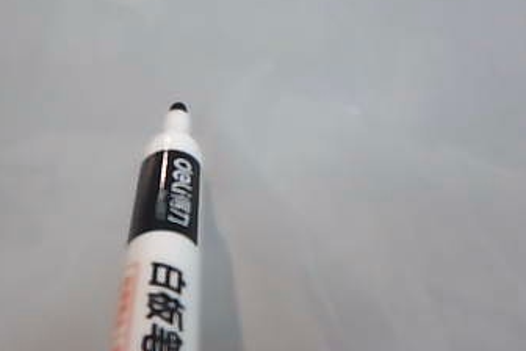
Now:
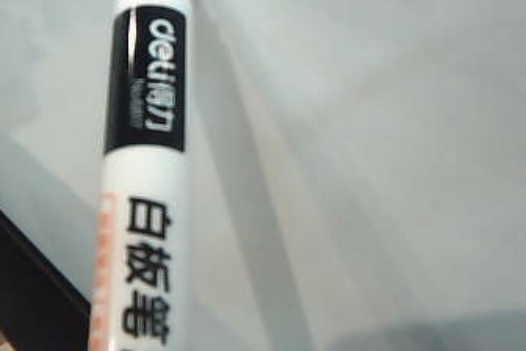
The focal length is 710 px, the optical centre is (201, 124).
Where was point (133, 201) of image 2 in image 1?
moved
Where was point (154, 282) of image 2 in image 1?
moved
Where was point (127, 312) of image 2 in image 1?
moved
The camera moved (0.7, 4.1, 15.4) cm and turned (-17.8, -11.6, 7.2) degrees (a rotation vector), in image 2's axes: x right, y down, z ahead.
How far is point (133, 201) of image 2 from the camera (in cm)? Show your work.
In image 1: it moved, so can't triangulate
Depth by eye: about 10.1 cm
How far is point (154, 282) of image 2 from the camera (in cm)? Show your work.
In image 1: it moved, so can't triangulate
Depth by eye: about 9.5 cm
